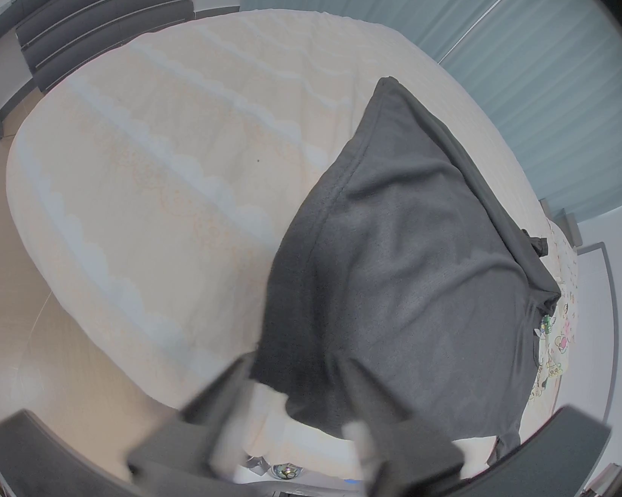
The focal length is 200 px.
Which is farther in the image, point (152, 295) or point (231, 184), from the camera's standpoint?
point (231, 184)

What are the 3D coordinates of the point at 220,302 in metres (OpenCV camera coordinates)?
(-0.046, 0.028, 0.092)

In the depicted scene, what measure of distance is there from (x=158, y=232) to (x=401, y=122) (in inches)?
11.73

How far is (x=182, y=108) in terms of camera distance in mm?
112

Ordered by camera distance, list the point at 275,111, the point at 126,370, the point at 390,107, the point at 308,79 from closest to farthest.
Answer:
the point at 126,370
the point at 275,111
the point at 308,79
the point at 390,107

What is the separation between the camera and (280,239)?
11.7cm

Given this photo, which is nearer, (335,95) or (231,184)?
(231,184)

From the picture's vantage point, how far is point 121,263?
76 mm

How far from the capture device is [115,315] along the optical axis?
0.07 m

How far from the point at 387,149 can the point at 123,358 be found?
10.93 inches

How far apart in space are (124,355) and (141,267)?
5.1cm

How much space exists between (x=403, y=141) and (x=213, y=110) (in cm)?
20.7

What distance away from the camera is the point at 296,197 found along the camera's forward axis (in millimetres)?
128

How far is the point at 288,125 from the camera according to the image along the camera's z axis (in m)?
0.14

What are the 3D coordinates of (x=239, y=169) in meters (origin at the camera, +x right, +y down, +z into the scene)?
(-0.045, -0.051, 0.116)

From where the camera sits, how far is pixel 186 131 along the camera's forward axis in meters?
0.11

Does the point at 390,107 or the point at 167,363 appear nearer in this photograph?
the point at 167,363

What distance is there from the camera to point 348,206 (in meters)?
0.15

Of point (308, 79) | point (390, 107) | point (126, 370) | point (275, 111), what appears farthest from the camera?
point (390, 107)

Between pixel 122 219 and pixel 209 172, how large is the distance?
0.06 metres

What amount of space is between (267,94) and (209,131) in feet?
0.23

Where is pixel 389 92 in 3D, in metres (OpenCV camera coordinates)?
(0.117, -0.227, 0.235)

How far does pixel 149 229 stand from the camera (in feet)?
0.28
